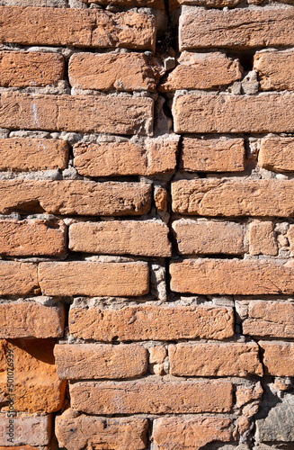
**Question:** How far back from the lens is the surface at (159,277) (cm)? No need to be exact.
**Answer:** 83

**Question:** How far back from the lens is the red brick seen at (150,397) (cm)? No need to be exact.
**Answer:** 82

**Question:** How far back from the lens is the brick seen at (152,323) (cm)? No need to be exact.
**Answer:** 82

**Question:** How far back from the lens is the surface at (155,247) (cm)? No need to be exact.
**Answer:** 81

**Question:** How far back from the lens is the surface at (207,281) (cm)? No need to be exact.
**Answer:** 82

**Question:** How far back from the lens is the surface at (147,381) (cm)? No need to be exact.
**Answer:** 82

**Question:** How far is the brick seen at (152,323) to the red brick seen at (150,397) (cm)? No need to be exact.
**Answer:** 12

